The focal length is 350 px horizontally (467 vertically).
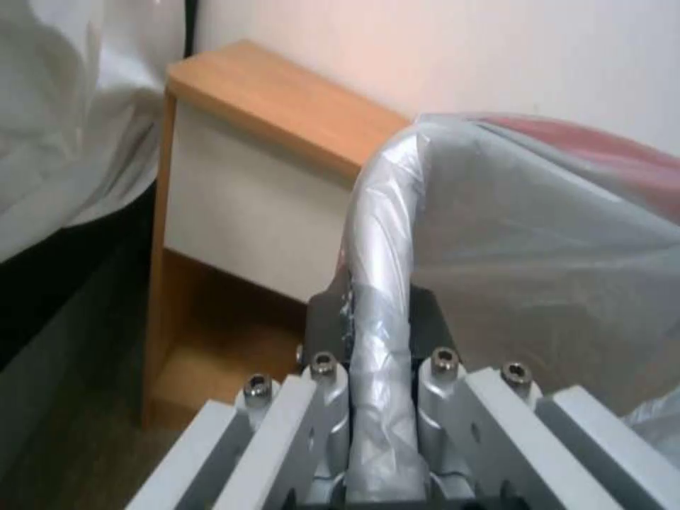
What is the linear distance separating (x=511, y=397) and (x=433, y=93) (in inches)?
25.77

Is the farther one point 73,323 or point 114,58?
point 73,323

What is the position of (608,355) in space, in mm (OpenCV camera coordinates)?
(131, 34, 166)

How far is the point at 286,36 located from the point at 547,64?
1.565 feet

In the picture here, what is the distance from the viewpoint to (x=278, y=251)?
0.439m

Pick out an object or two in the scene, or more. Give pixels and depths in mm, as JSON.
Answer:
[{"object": "table", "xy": [283, 114], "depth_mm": 396}]

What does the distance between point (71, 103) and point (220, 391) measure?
17.77 inches

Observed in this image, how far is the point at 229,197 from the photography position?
0.412 m

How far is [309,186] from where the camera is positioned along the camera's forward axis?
401 mm

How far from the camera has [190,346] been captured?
63.4 centimetres

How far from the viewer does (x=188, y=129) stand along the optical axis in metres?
0.381

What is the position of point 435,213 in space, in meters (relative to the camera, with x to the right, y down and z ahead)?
(0.039, -0.014, 0.138)

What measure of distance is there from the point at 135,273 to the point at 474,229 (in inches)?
30.13

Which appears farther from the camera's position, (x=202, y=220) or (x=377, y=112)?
(x=377, y=112)

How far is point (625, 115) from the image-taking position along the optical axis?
0.650m

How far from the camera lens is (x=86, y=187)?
0.360 meters

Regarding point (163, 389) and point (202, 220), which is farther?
point (163, 389)

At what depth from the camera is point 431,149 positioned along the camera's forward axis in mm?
117
